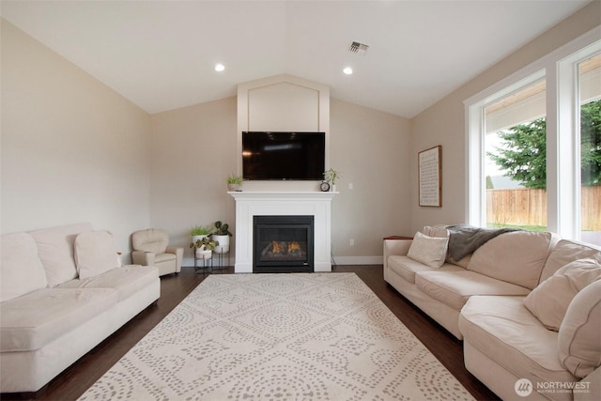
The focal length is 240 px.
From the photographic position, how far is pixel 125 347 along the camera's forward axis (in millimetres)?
1896

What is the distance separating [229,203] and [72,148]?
2.15m

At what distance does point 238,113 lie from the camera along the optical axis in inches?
156

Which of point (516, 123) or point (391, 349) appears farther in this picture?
point (516, 123)

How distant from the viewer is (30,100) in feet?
7.41

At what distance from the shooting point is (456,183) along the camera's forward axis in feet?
10.9

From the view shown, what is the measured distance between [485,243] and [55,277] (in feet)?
13.5

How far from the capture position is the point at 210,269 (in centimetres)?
411

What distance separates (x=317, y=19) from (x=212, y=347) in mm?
3396

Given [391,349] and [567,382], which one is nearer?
[567,382]

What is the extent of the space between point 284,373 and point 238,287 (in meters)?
1.75

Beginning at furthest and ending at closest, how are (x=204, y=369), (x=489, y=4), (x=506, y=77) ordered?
(x=506, y=77) → (x=489, y=4) → (x=204, y=369)

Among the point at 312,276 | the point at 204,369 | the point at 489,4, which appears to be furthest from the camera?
the point at 312,276

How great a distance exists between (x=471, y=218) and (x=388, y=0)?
2.66 m

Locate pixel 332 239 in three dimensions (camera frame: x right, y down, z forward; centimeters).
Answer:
(60, 74, 445)

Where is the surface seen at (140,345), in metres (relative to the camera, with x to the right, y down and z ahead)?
(-1.28, 1.16, 1.91)

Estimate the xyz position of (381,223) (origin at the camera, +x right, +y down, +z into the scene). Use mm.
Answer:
(1531, 425, 4500)

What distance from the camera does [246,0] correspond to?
2.48 metres

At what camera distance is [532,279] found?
193cm

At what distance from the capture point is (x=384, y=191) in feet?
14.8

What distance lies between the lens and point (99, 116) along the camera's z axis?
10.3ft

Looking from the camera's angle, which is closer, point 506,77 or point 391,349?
point 391,349

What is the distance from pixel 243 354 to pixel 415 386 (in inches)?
46.2
